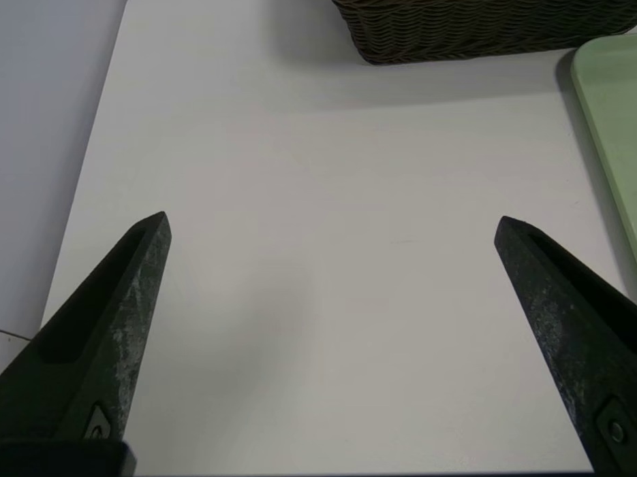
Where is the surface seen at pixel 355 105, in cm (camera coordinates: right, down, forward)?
(3.2, -11.7, 38.7)

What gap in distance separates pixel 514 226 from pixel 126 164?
0.354 metres

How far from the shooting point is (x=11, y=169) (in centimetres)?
32.2

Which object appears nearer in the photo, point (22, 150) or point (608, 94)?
point (22, 150)

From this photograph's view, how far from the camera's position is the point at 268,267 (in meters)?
0.327

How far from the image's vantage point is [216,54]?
0.435m

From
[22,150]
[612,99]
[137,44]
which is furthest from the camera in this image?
[137,44]

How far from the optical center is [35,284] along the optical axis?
1.116ft

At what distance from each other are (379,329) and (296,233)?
96 mm

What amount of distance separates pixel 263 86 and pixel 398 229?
0.192 meters

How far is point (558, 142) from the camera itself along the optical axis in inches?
13.77

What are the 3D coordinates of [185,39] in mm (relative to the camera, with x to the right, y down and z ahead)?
(-138, -208, 451)

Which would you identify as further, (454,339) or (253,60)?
(253,60)

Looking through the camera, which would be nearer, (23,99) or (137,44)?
(23,99)

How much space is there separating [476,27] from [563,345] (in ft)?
1.081

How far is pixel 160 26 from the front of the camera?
0.464 meters

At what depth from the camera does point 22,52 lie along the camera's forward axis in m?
0.335

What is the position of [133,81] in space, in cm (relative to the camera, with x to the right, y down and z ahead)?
(-18.5, -15.6, 43.0)

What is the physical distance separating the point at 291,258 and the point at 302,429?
0.388 feet

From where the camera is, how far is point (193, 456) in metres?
0.274

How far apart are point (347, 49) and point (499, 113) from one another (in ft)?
0.502

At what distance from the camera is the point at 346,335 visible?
299mm

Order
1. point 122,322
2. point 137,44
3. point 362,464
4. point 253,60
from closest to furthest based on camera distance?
point 122,322
point 362,464
point 253,60
point 137,44
